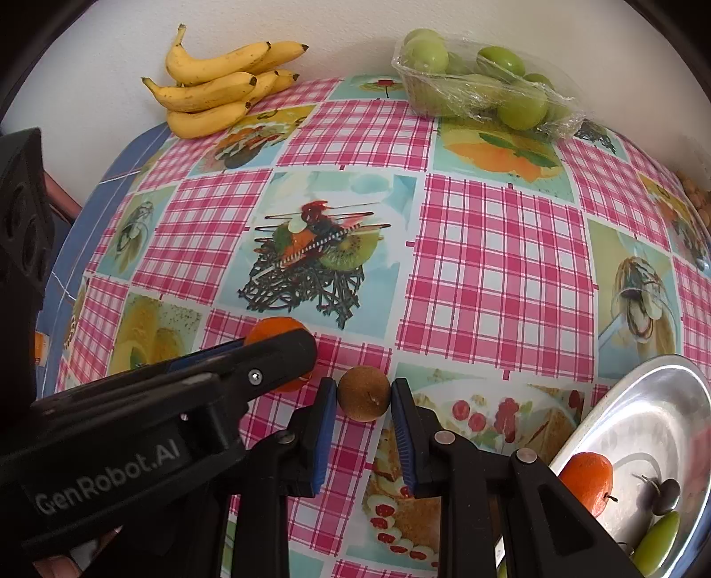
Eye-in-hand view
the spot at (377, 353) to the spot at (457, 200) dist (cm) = 11.3
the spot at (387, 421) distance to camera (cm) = 12.9
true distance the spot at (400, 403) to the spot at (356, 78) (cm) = 36.6
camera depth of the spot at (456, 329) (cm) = 13.8
